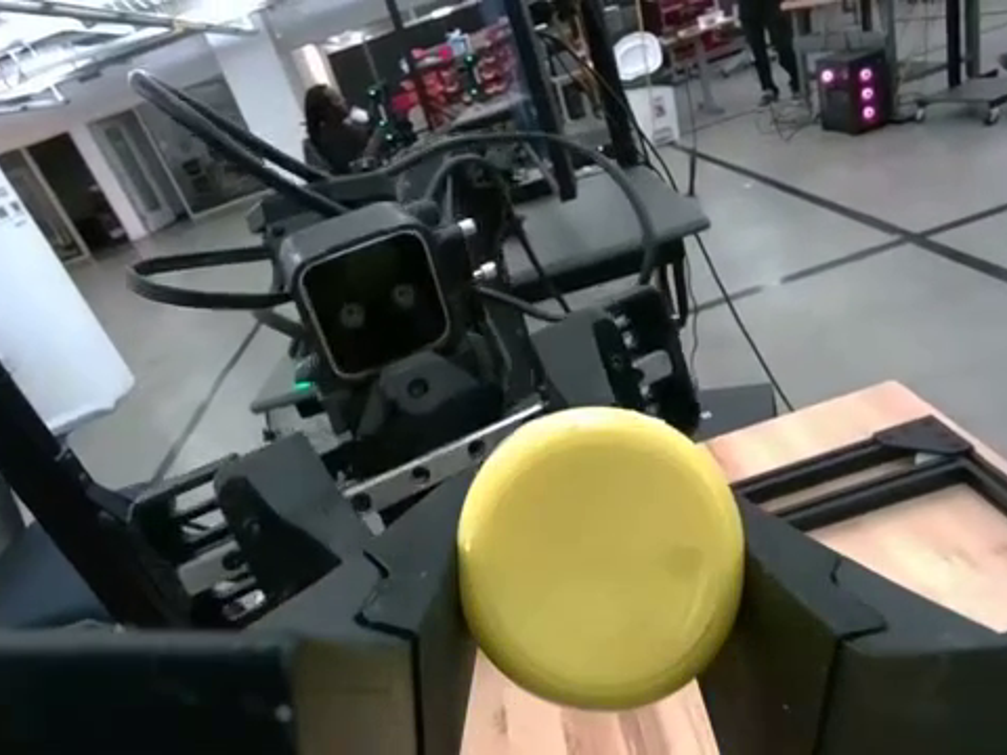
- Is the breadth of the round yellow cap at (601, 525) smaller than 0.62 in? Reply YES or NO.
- NO
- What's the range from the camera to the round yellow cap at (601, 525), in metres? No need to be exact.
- About 0.08 m
